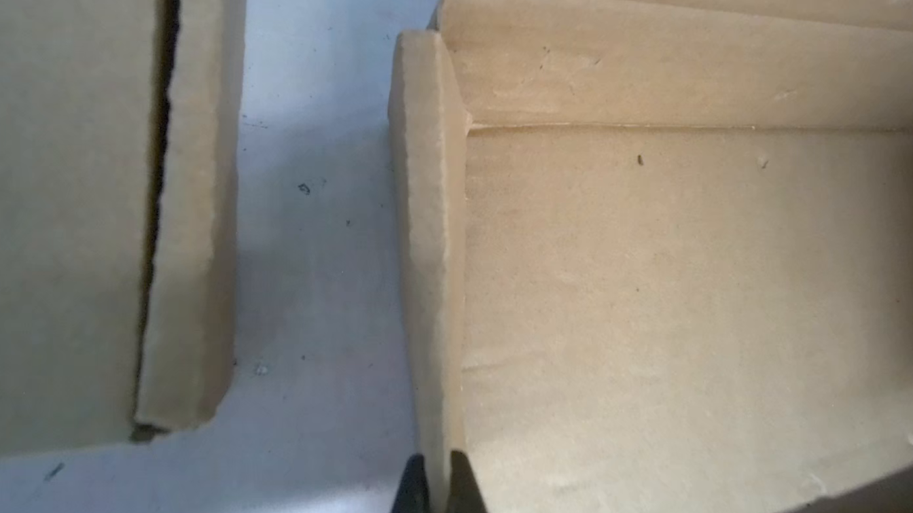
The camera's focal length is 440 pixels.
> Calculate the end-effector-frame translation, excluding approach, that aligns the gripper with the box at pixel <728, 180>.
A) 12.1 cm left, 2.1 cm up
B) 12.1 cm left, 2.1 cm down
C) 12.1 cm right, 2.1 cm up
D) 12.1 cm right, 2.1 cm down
C) 12.1 cm right, 2.1 cm up
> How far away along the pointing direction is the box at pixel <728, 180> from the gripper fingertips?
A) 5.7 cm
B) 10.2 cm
B) 10.2 cm
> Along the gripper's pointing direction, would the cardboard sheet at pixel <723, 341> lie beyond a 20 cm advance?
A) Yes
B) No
B) No
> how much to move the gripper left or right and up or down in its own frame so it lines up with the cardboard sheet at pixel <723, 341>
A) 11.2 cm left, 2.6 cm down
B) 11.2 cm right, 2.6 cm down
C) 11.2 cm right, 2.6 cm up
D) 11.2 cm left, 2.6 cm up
B) 11.2 cm right, 2.6 cm down
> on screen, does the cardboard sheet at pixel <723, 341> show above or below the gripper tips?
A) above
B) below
A) above
